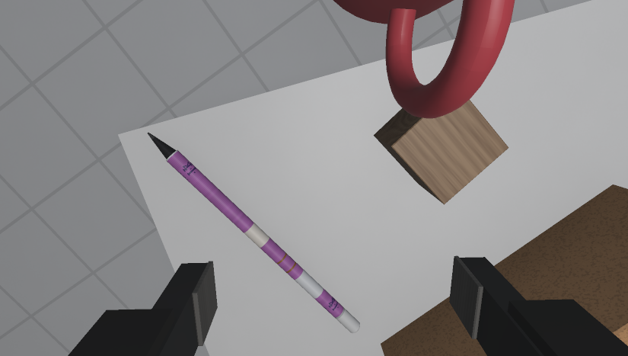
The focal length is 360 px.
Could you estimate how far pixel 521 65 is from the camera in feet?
0.561

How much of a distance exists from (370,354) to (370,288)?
0.138ft

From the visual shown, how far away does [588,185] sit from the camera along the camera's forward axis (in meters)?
0.188

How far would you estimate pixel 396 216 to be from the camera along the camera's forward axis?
0.187 m

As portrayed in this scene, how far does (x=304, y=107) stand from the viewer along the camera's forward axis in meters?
0.171

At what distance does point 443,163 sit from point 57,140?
174 millimetres

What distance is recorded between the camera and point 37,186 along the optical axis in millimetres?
176

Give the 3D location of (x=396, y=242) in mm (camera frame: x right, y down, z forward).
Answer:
(43, 33, 190)

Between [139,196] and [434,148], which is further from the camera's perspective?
[139,196]

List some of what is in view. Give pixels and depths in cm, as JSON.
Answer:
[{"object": "block", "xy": [442, 148], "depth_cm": 14.4}, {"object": "pen", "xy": [256, 234], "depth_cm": 17.8}]

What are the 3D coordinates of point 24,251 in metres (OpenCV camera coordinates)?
(-0.145, 0.037, 0.184)

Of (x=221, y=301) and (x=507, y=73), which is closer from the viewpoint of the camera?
(x=507, y=73)

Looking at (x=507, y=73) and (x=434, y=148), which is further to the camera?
(x=507, y=73)

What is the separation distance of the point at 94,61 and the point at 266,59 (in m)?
0.077

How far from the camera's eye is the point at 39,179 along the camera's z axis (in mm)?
175

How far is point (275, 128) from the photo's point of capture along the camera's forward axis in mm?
173

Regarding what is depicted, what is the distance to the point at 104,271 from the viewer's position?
0.189 m

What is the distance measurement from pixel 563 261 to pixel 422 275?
0.065 metres
